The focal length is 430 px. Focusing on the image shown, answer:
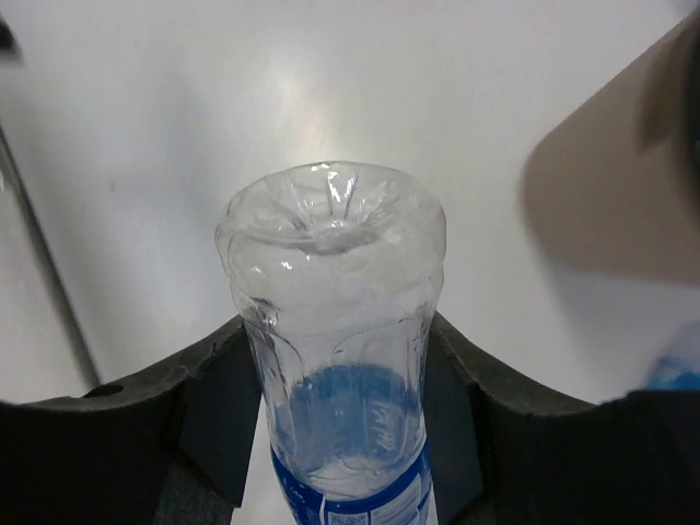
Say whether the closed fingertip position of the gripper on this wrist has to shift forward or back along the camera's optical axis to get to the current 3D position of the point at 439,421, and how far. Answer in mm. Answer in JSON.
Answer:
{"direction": "back", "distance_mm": 46}

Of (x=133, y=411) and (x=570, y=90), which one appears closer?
(x=133, y=411)

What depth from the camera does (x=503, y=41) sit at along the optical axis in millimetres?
426

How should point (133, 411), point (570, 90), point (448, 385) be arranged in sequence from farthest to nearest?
point (570, 90)
point (448, 385)
point (133, 411)

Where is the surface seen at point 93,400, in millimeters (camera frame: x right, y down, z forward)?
(-43, 23, 69)

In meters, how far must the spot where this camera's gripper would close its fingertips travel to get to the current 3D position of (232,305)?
0.304

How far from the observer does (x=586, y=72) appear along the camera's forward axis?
0.426 metres

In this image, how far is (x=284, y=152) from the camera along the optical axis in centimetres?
42.7

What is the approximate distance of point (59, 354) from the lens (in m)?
0.423

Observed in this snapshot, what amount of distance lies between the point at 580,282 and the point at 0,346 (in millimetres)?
582

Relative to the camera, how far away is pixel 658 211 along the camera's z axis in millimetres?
233

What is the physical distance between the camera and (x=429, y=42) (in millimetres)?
426

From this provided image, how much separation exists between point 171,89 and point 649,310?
529 millimetres

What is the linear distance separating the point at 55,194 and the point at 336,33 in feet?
1.068

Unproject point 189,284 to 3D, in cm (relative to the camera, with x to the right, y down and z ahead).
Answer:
(-17.0, 2.6, 42.7)

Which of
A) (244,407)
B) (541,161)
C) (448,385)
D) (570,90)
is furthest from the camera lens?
(570,90)

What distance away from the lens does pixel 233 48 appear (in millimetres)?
426

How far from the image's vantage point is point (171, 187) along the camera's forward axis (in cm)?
42.7

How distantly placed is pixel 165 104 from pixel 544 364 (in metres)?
0.460

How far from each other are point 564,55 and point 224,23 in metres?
0.343

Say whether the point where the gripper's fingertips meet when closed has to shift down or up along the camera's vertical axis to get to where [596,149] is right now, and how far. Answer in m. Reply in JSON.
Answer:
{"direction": "up", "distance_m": 0.092}

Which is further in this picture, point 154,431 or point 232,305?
point 232,305

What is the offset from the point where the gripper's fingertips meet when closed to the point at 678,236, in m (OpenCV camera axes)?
(0.180, -0.031, 0.082)

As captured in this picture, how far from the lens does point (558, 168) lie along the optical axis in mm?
349

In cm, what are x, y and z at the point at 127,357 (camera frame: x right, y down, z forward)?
(-23.3, 9.8, 42.8)

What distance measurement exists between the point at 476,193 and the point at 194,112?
0.293 metres

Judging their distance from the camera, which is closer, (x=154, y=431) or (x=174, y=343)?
(x=154, y=431)
